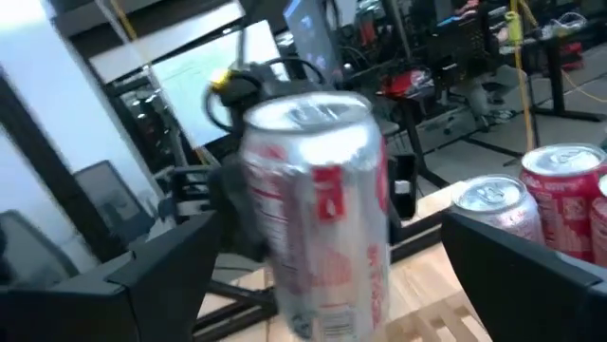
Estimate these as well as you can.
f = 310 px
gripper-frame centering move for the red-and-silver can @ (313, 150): Left 0.009 m; up 0.024 m.
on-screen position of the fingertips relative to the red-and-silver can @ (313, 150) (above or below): Below.
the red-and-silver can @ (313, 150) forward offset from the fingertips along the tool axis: 0.011 m.
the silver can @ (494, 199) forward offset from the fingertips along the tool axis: 0.123 m.
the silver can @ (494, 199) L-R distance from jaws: Right 0.136 m.
